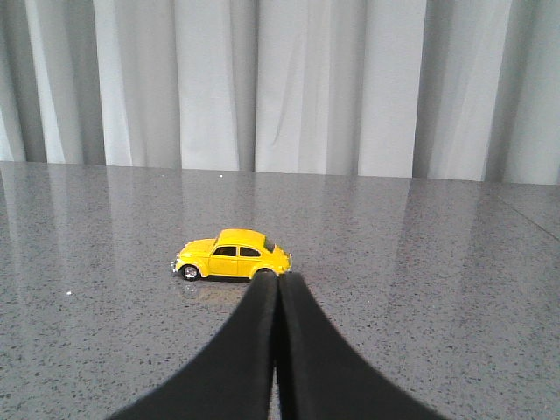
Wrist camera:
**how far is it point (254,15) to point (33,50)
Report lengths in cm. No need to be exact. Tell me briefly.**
The straight-line distance between point (254,15) and point (33,50) is 35 centimetres.

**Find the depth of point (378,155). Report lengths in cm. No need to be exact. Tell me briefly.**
Point (378,155) lies at roughly 74 centimetres from the camera.

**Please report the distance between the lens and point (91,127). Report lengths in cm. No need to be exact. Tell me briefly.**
Along the camera's viewing axis, point (91,127) is 75 centimetres out.

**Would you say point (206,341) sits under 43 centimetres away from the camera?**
yes

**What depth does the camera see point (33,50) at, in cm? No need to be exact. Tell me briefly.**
The distance from the camera to point (33,50) is 69 centimetres.

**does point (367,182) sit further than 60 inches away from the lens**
no

